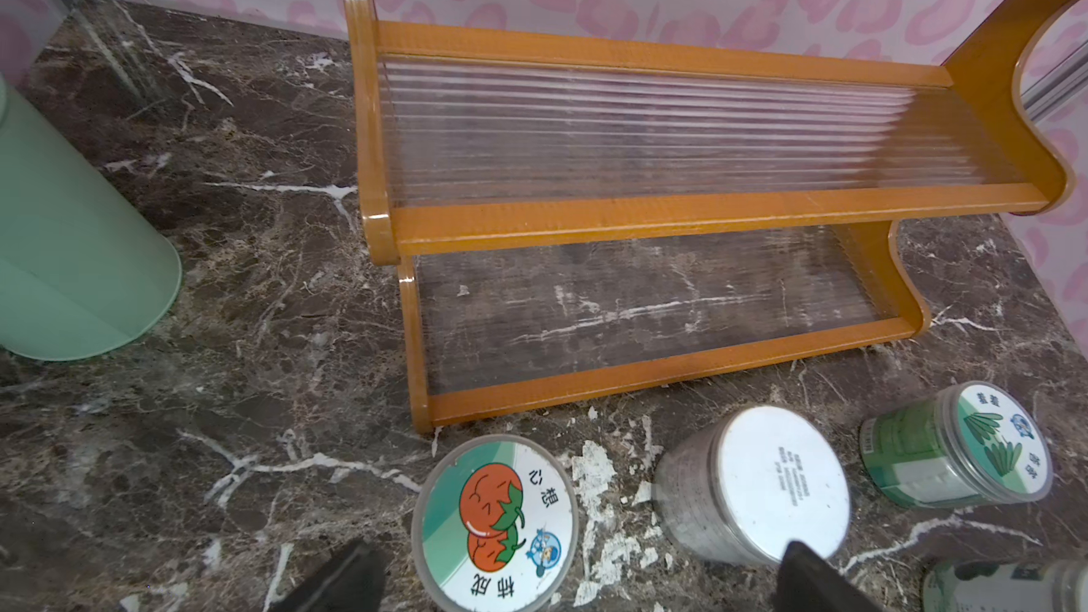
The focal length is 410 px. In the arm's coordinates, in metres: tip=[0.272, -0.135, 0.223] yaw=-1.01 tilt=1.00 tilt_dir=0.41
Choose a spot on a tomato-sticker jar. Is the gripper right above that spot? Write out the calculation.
Tomato-sticker jar: at (495, 529)
Spot straight below the gripper: (518, 569)
Offset right in the image ≈ -0.012 m
Offset up in the image ≈ 0.016 m
Image right, in the arm's axes = (cos(yaw), sin(yaw)) = (cos(-1.01), sin(-1.01)) = (0.532, -0.847)
Image up, in the arm's axes = (-sin(yaw), cos(yaw)) = (0.847, 0.532)
Move = offset right × image right + offset up × image up = -0.012 × (0.532, -0.847) + 0.016 × (0.847, 0.532) = (0.007, 0.019) m
New position = tip + move = (0.272, -0.135) + (0.007, 0.019) = (0.279, -0.116) m
Length of the move = √(0.007² + 0.019²) = 0.02025 m
Lined up (within 0.02 m)? 0.02025 ≥ 0.02, so no
